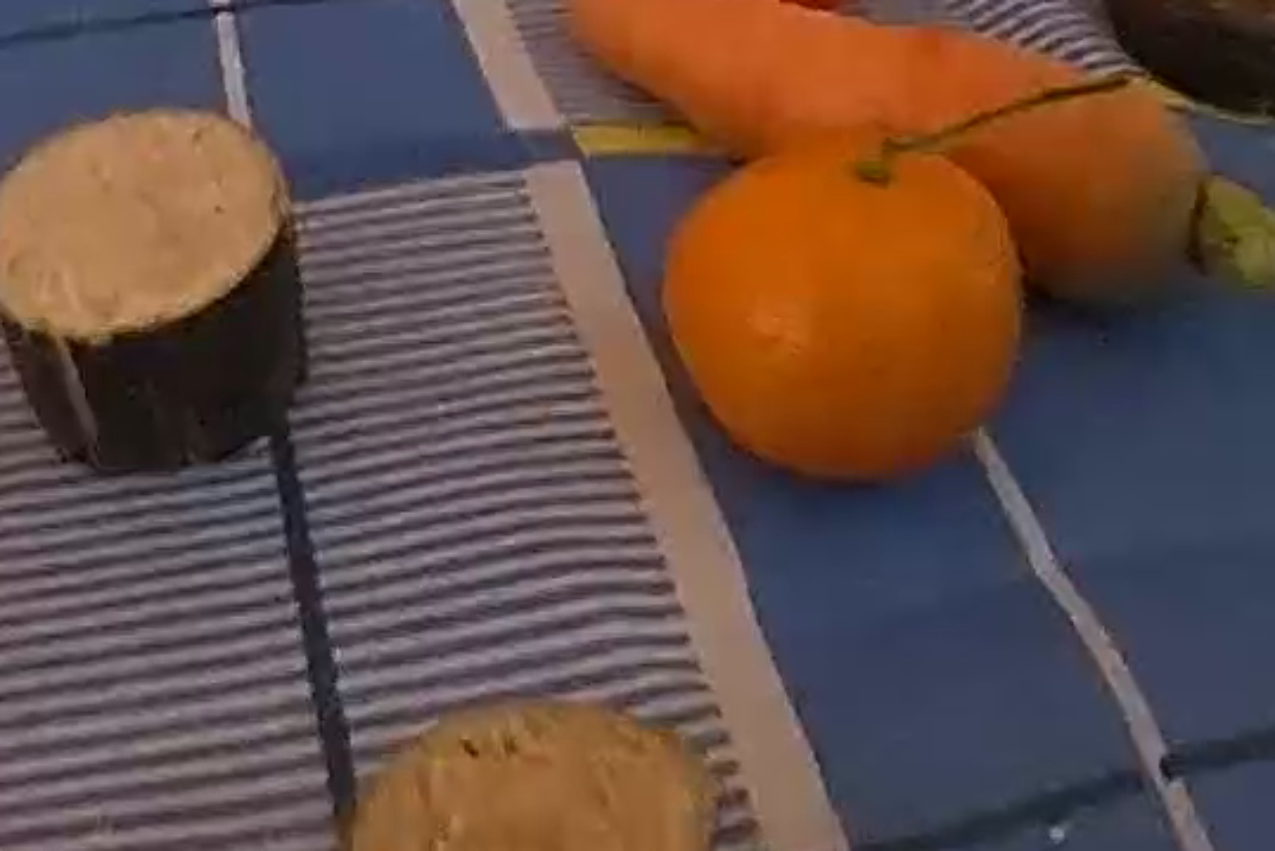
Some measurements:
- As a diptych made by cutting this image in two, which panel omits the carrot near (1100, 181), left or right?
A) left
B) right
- A) left
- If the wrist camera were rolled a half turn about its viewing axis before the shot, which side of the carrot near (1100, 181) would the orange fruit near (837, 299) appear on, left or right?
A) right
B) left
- A) right
